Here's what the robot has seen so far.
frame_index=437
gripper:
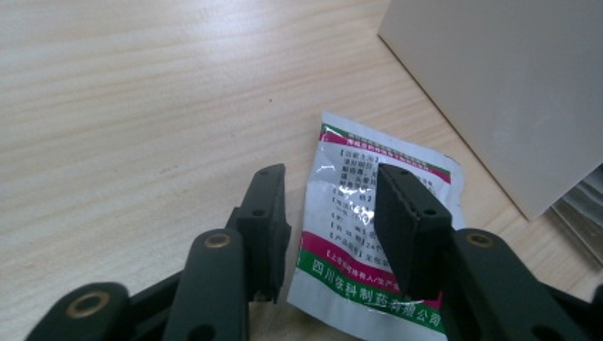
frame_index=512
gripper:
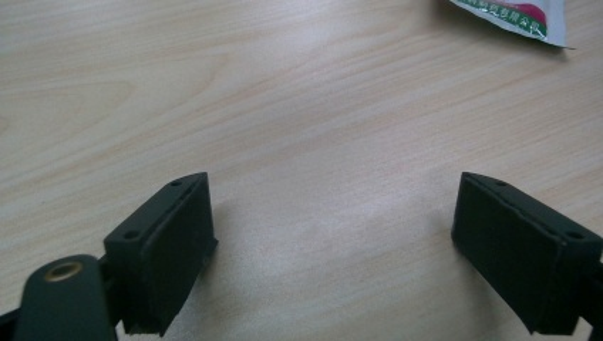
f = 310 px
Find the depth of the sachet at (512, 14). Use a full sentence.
By my estimate, the sachet at (512, 14) is 5.6 inches from the camera.
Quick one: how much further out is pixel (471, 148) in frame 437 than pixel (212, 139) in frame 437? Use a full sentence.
The depth offset of pixel (471, 148) in frame 437 relative to pixel (212, 139) in frame 437 is 0.9 inches.
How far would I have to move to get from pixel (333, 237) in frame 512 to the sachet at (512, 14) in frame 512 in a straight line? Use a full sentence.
Pixel (333, 237) in frame 512 and the sachet at (512, 14) in frame 512 sit about 5.3 inches from each other.
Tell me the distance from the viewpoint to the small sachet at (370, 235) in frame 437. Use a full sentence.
The photo places the small sachet at (370, 235) in frame 437 at a depth of 3.7 inches.
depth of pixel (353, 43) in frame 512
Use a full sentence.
Relative to the camera, pixel (353, 43) in frame 512 sits at a depth of 5.7 inches.
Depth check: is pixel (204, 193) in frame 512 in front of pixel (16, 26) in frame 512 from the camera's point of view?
yes
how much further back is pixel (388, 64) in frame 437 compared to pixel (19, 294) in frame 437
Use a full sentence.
Subtracting the depth of pixel (19, 294) in frame 437 from that of pixel (388, 64) in frame 437 gives 3.1 inches.
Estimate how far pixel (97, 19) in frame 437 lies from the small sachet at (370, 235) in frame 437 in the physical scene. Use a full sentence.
Going straight from the small sachet at (370, 235) in frame 437 to pixel (97, 19) in frame 437 covers 6.1 inches.
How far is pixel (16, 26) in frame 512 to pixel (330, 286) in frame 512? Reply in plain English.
Straight-line distance, pixel (16, 26) in frame 512 to pixel (330, 286) in frame 512: 7.6 inches.
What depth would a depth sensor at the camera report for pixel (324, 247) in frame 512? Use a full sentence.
The camera sees pixel (324, 247) in frame 512 at a depth of 4.0 inches.
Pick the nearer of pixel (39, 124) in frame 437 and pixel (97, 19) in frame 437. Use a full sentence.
Comparing how far pixel (39, 124) in frame 437 and pixel (97, 19) in frame 437 are from the camera, the nearer is pixel (39, 124) in frame 437.
